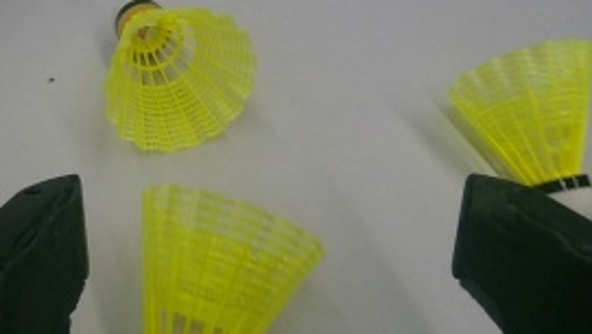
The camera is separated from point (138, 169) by 199 mm.
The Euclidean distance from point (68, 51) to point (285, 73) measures 111 mm.
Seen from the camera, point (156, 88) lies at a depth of 218 mm.
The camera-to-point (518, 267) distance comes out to 86 mm.
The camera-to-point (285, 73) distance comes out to 253 mm.
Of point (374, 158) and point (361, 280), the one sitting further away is point (374, 158).
